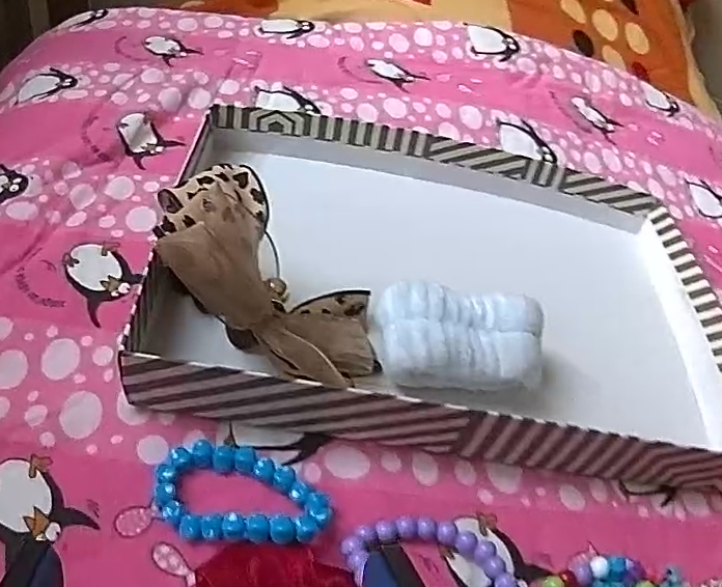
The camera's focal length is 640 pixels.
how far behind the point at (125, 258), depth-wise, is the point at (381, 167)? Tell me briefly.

Around 98 mm, I think.

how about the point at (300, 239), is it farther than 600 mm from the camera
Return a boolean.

False

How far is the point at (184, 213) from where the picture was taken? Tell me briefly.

Its depth is about 225 mm.

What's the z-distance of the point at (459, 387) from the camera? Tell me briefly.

The camera is 277 mm from the point at (459, 387).

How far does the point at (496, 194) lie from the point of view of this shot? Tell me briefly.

414 mm.

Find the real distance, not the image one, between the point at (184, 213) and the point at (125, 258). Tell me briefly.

About 99 mm apart.

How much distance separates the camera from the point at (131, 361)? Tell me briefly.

Around 224 mm.

